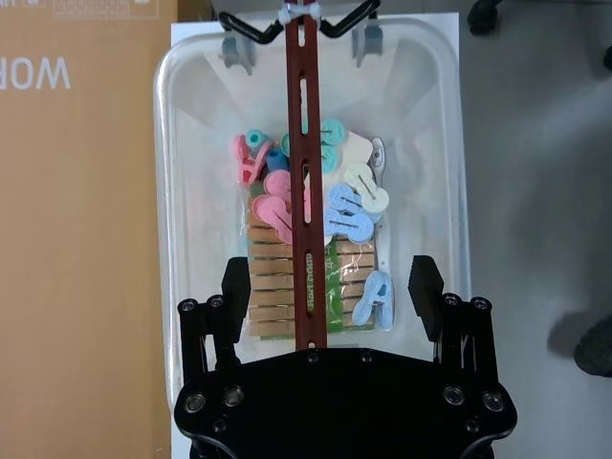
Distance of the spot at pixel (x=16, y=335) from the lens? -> around 44.8 cm
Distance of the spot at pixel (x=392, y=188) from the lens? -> around 36.9 cm
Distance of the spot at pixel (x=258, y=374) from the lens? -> around 11.6 cm
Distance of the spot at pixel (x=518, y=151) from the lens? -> around 88.7 cm
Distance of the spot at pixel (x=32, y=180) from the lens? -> around 44.5 cm
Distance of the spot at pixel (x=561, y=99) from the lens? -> around 87.6 cm
